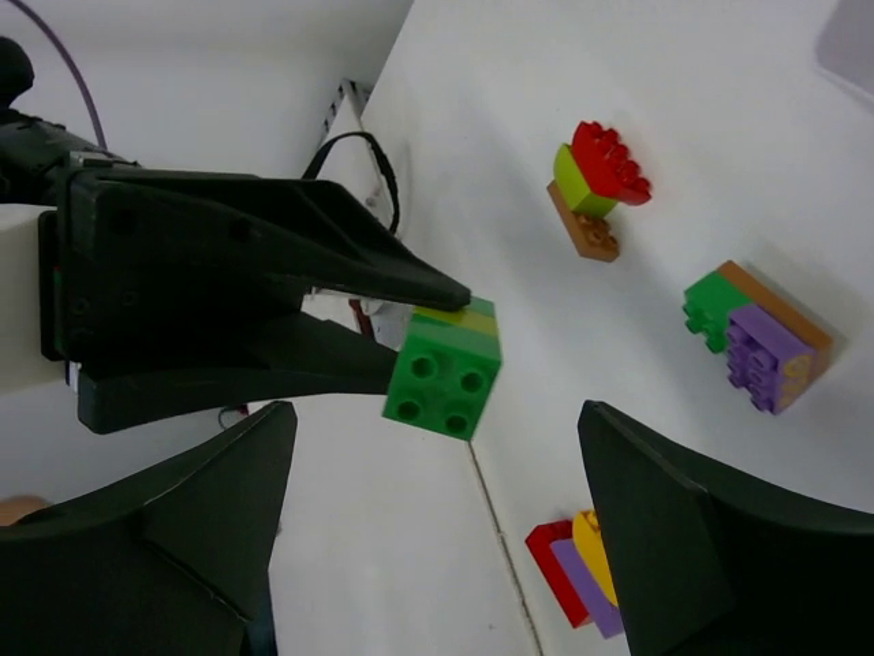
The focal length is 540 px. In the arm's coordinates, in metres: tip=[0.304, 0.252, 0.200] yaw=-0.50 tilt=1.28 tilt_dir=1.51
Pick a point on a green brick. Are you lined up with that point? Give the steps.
Green brick: pixel (712, 299)
Where the gripper would land if it went straight down: (783, 419)
Offset right in the image ≈ -0.010 m
Offset up in the image ≈ 0.060 m
Image right, in the arm's axes = (cos(yaw), sin(yaw)) = (cos(-0.50), sin(-0.50)) = (0.878, -0.479)
Image up, in the arm's axes = (-sin(yaw), cos(yaw)) = (0.479, 0.878)
Move = offset right * image right + offset up * image up = -0.010 * (0.878, -0.479) + 0.060 * (0.479, 0.878) = (0.020, 0.057) m
Goal = tip + move = (0.304, 0.252) + (0.020, 0.057) = (0.324, 0.309) m
Distance to move = sqrt(0.020^2 + 0.057^2) = 0.060 m
Lined up (within 0.02 m)? 0.060 >= 0.02, so no
